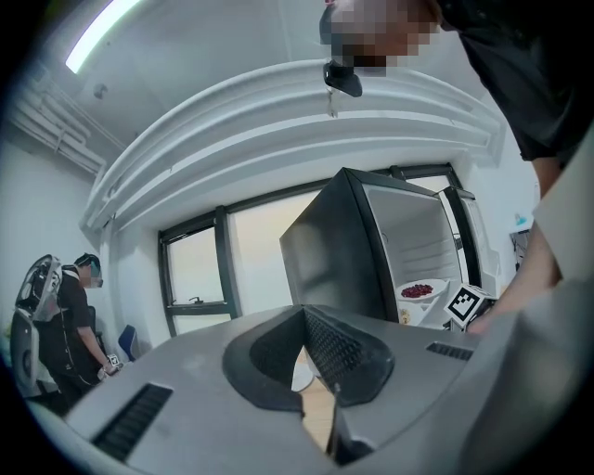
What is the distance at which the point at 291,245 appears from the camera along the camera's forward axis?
347 millimetres

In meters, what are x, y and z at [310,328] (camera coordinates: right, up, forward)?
(0.008, -0.069, 0.095)

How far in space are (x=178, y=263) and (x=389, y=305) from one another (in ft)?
5.51

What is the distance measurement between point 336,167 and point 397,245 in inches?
31.87

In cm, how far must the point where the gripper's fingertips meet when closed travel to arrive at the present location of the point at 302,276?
20.3

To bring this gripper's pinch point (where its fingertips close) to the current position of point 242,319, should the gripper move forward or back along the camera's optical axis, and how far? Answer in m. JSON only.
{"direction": "back", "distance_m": 0.026}

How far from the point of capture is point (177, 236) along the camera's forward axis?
3.834 ft

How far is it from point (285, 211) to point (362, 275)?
3.527 ft

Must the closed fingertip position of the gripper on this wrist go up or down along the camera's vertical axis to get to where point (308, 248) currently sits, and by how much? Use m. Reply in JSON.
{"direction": "up", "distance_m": 0.034}

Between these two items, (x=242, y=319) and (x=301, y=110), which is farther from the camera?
(x=301, y=110)

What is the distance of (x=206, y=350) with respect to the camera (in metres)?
0.05

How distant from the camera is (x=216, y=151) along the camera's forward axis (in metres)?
0.82

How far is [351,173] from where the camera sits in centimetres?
15.5

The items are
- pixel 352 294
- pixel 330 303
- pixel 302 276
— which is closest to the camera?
pixel 352 294

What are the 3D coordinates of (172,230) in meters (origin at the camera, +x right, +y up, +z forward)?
(-1.354, 0.077, 1.186)

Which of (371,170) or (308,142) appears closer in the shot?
(308,142)

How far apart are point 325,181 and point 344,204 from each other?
1.09 m

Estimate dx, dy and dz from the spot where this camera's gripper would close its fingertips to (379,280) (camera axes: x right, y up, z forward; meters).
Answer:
(0.073, 0.009, 0.019)

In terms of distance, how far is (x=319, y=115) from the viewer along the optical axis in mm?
744

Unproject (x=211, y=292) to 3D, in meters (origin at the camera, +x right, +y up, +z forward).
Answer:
(-0.784, -0.488, 1.076)

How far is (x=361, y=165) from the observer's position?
1.04 meters

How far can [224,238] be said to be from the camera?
108.2 centimetres

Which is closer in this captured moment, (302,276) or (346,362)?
(346,362)

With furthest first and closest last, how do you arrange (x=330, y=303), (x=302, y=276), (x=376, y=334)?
(x=302, y=276), (x=330, y=303), (x=376, y=334)

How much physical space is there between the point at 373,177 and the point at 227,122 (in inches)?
36.03

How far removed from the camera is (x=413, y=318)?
0.20 metres

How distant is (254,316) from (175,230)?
5.483 feet
